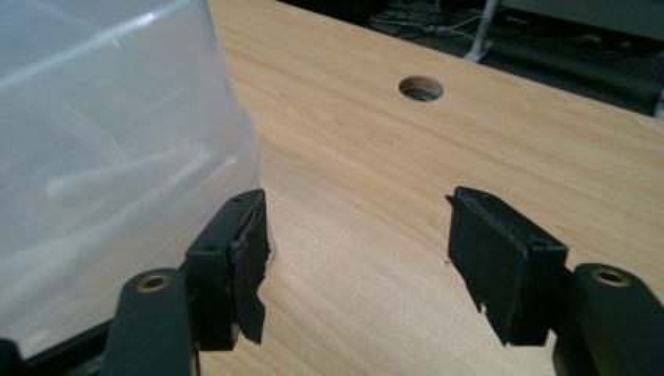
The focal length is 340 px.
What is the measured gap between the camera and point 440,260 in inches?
9.76

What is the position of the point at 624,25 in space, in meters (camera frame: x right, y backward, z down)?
(1.092, -1.265, -0.605)

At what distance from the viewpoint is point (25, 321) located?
11.2cm

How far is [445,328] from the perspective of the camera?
21.8 centimetres

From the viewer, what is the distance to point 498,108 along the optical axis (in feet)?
1.171

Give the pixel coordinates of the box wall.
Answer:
(101, 133)

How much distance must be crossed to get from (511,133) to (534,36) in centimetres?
177.9

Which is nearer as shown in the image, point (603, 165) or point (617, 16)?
point (603, 165)

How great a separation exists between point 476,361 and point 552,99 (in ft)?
0.977

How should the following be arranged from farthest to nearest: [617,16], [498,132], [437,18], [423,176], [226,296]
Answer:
[437,18]
[617,16]
[498,132]
[423,176]
[226,296]

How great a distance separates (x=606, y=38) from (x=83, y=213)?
2.174 metres

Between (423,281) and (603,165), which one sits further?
(603,165)

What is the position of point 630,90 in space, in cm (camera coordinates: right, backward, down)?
(125.8, -142.3, -41.2)

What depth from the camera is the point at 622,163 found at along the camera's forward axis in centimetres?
30.5

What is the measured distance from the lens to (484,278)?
0.082m

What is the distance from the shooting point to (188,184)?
147 millimetres

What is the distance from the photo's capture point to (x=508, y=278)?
7.2 centimetres

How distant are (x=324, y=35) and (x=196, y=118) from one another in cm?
37.2
